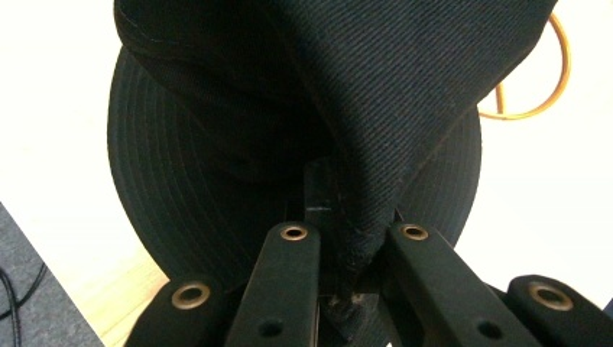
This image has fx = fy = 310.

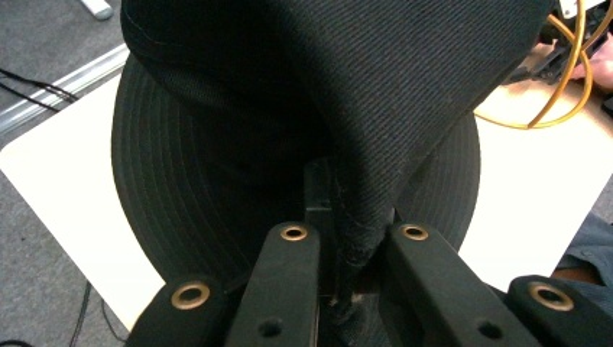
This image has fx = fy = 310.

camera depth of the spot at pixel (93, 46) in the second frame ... 1226 mm
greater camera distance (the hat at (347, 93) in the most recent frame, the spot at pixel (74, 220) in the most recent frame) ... the spot at pixel (74, 220) in the most recent frame
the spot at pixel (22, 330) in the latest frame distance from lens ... 905 mm
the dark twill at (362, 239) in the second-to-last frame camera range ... 77 mm
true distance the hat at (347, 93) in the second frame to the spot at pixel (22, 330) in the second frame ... 1274 mm
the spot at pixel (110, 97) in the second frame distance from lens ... 438 mm
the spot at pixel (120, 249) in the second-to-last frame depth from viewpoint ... 242 mm
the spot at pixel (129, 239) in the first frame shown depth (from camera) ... 244 mm
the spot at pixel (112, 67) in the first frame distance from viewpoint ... 271 mm
